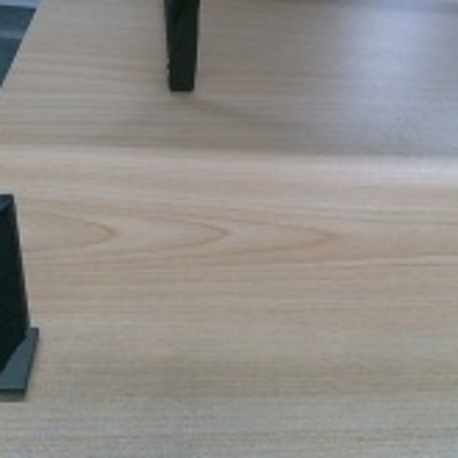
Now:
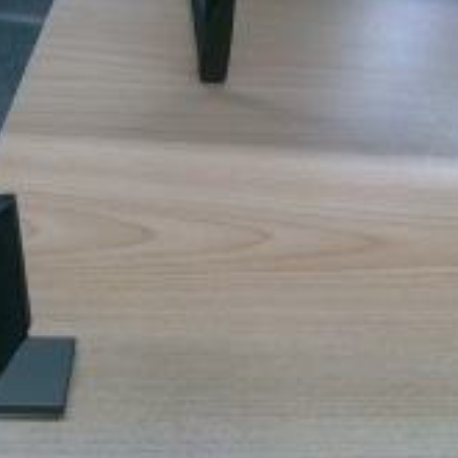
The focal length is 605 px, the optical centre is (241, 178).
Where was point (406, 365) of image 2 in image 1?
[349, 347]
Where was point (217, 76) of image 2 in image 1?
[185, 85]
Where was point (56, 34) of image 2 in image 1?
[34, 49]
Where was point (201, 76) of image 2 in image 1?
[170, 85]
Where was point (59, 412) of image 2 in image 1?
[20, 394]
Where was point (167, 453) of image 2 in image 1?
[120, 429]
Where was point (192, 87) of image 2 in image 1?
[163, 96]
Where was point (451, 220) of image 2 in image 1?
[402, 215]
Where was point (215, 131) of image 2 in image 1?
[181, 137]
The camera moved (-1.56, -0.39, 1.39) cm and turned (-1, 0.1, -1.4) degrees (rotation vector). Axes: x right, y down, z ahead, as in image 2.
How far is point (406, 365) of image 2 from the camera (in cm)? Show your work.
Match in image 1: (349, 347)
Lens distortion: small
With the camera's turn undone = (349, 347) rotated by (1, -0.1, 1.4) degrees = (343, 338)
Parallax in x = 343 - 406 = -63 px
Pixels from centre = 343 - 241 = 102 px
Depth = (focal length * move right - pixels from centre * move ahead) / parallax = (605 * (-1.56) - 102 * 1.39) / (-63) = (-943.8 - 141.78) / (-63) = -1085.58 / (-63) = 17.2 cm
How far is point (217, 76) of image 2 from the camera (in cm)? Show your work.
Match in image 1: (185, 85)
Lens distortion: small
With the camera's turn undone = (185, 85) rotated by (1, -0.1, 1.4) degrees = (186, 73)
Parallax in x = 186 - 217 = -31 px
Pixels from centre = 186 - 241 = -55 px
Depth = (focal length * move right - pixels from centre * move ahead) / parallax = (605 * (-1.56) - (-55) * 1.39) / (-31) = (-943.8 - (-76.45)) / (-31) = -867.35 / (-31) = 28.0 cm
